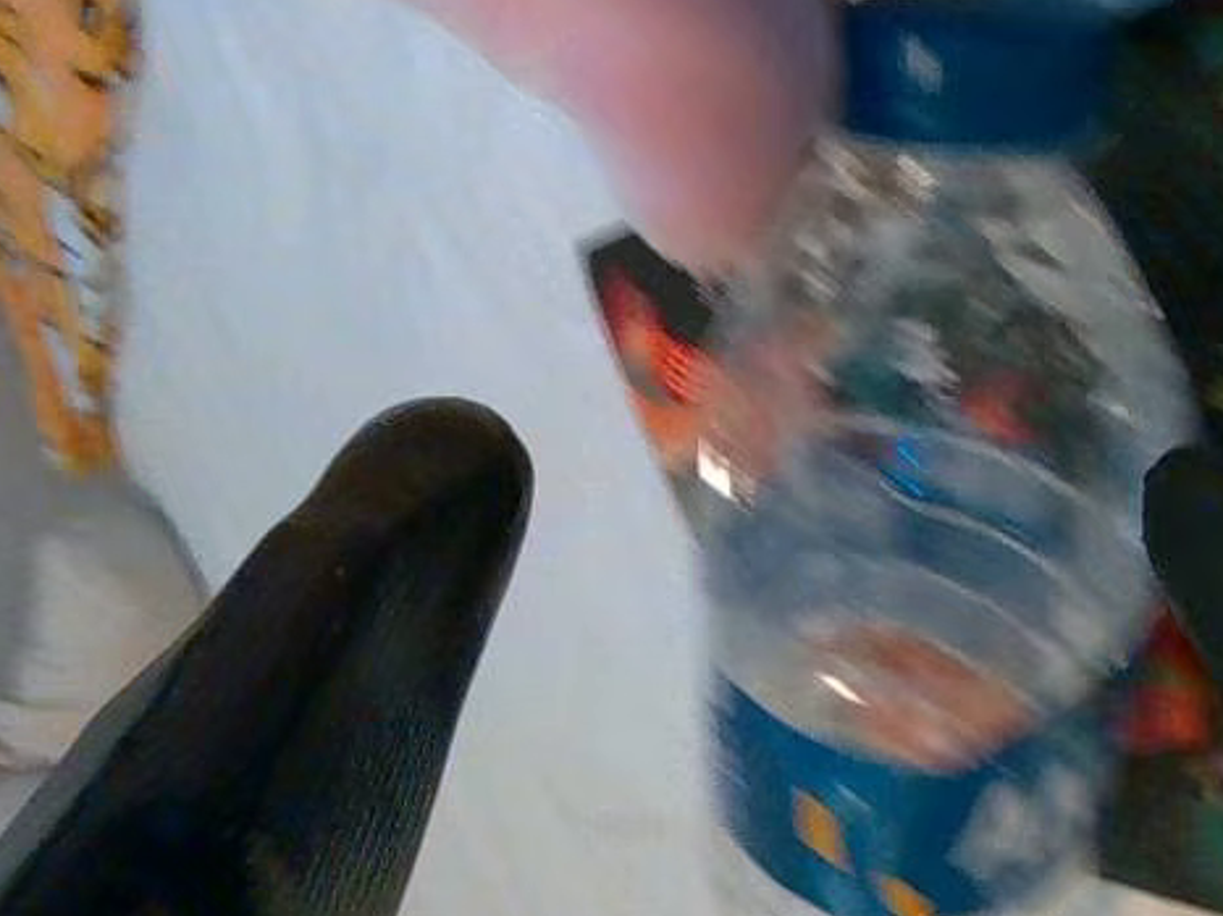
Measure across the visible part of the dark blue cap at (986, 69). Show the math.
Actual size ~ 2.5 cm
Edge pixels: (846, 69), (1103, 69)
Apparent size = 1103 - 846 = 257 px
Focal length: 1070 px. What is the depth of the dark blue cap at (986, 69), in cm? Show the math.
Depth = focal length * actual size / apparent size = 1070 * 2.5 / 257 = 10.4 cm
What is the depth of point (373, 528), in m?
0.075
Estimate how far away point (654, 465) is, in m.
0.267
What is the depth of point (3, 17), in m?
0.607
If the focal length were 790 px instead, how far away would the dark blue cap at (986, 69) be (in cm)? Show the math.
Depth = focal length * actual size / apparent size = 790 * 2.5 / 257 = 7.7 cm
